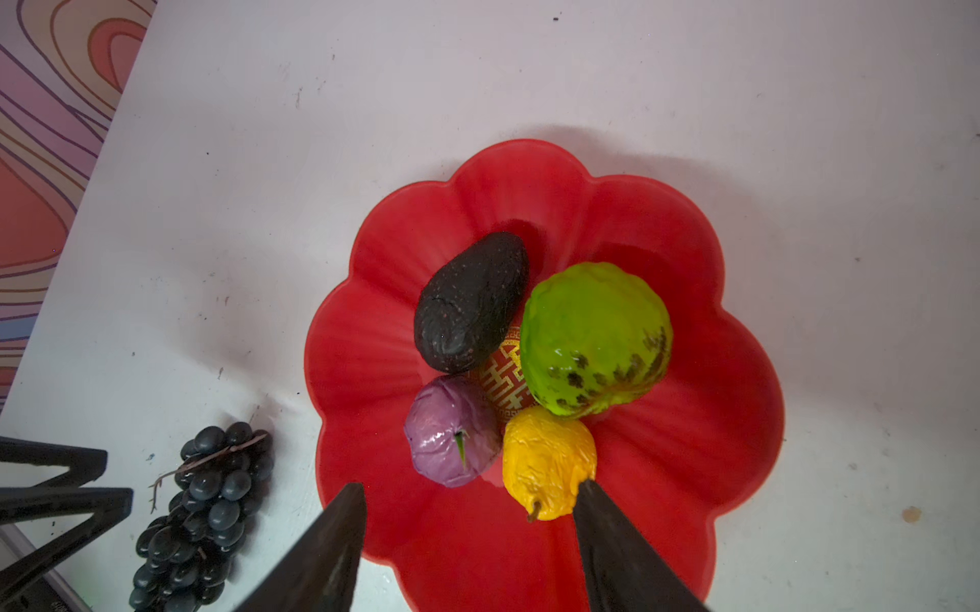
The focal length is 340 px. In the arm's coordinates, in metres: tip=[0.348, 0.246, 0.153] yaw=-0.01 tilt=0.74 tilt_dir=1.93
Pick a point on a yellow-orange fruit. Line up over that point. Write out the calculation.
Yellow-orange fruit: at (546, 460)
Going straight down, the gripper lands at: (522, 445)
Gap right in the picture: about 0.012 m
Gap up in the picture: about -0.006 m
Picture right, in the arm's axes = (cos(yaw), sin(yaw)) = (cos(-0.01), sin(-0.01)) = (1.000, -0.010)
Picture up, in the arm's axes = (-sin(yaw), cos(yaw)) = (0.010, 1.000)
Move = gap right * picture right + gap up * picture up = 0.012 * (1.000, -0.010) + (-0.006) * (0.010, 1.000) = (0.012, -0.006) m
New position = tip + move = (0.348, 0.246) + (0.012, -0.006) = (0.360, 0.240) m
Length of the move = sqrt(0.012^2 + (-0.006)^2) = 0.013 m
Lined up already (within 0.02 m)? 0.013 < 0.02, so yes
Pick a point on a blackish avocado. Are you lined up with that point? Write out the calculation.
Blackish avocado: at (472, 302)
Going straight down, the gripper lands at: (522, 445)
Gap right in the picture: about -0.025 m
Gap up in the picture: about 0.072 m
Picture right, in the arm's axes = (cos(yaw), sin(yaw)) = (cos(-0.01), sin(-0.01)) = (1.000, -0.010)
Picture up, in the arm's axes = (-sin(yaw), cos(yaw)) = (0.010, 1.000)
Move = gap right * picture right + gap up * picture up = -0.025 * (1.000, -0.010) + 0.072 * (0.010, 1.000) = (-0.024, 0.072) m
New position = tip + move = (0.348, 0.246) + (-0.024, 0.072) = (0.324, 0.318) m
Length of the move = sqrt((-0.024)^2 + 0.072^2) = 0.076 m
Lined up (within 0.02 m)? 0.076 >= 0.02, so no
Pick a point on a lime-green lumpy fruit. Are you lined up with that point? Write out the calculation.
Lime-green lumpy fruit: at (593, 339)
Going straight down, the gripper lands at: (522, 445)
Gap right in the picture: about 0.038 m
Gap up in the picture: about 0.047 m
Picture right, in the arm's axes = (cos(yaw), sin(yaw)) = (cos(-0.01), sin(-0.01)) = (1.000, -0.010)
Picture up, in the arm's axes = (-sin(yaw), cos(yaw)) = (0.010, 1.000)
Move = gap right * picture right + gap up * picture up = 0.038 * (1.000, -0.010) + 0.047 * (0.010, 1.000) = (0.038, 0.047) m
New position = tip + move = (0.348, 0.246) + (0.038, 0.047) = (0.386, 0.293) m
Length of the move = sqrt(0.038^2 + 0.047^2) = 0.060 m
Lined up (within 0.02 m)? 0.060 >= 0.02, so no
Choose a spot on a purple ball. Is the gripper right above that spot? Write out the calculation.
Purple ball: at (450, 440)
Going straight down, the gripper lands at: (522, 445)
Gap right in the picture: about -0.038 m
Gap up in the picture: about 0.002 m
Picture right, in the arm's axes = (cos(yaw), sin(yaw)) = (cos(-0.01), sin(-0.01)) = (1.000, -0.010)
Picture up, in the arm's axes = (-sin(yaw), cos(yaw)) = (0.010, 1.000)
Move = gap right * picture right + gap up * picture up = -0.038 * (1.000, -0.010) + 0.002 * (0.010, 1.000) = (-0.038, 0.002) m
New position = tip + move = (0.348, 0.246) + (-0.038, 0.002) = (0.310, 0.248) m
Length of the move = sqrt((-0.038)^2 + 0.002^2) = 0.038 m
Lined up (within 0.02 m)? 0.038 >= 0.02, so no
